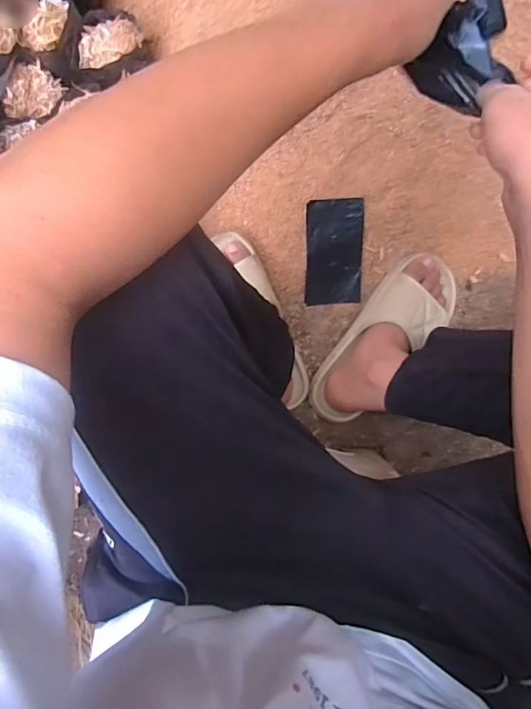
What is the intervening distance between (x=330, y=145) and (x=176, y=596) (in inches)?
23.38

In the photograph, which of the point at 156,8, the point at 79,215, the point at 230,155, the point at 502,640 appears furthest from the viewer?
the point at 156,8

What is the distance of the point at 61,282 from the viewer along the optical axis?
0.512 feet

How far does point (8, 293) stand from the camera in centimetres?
14.4

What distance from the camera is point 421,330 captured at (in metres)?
0.656

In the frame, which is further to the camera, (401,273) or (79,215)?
(401,273)

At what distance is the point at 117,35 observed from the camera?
1.956ft

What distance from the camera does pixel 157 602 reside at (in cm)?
32.8

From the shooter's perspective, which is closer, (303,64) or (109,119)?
(109,119)

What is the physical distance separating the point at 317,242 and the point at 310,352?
162mm

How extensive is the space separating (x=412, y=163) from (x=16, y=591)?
2.315ft

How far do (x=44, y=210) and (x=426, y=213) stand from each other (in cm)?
66.0

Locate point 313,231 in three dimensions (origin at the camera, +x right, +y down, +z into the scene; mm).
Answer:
(56, -178, 669)

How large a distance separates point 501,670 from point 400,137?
0.606 metres

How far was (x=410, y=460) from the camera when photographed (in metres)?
0.736

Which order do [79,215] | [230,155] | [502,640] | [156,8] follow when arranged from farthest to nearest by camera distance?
[156,8]
[502,640]
[230,155]
[79,215]

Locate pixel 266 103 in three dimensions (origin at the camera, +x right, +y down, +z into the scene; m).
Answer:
(-0.003, -0.115, 0.209)

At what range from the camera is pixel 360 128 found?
0.654 metres

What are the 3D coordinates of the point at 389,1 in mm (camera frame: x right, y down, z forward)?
(64, -198, 265)

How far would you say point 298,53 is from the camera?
0.218 m

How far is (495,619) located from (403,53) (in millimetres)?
384

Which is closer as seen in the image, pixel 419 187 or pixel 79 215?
pixel 79 215

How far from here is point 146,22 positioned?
2.143 feet
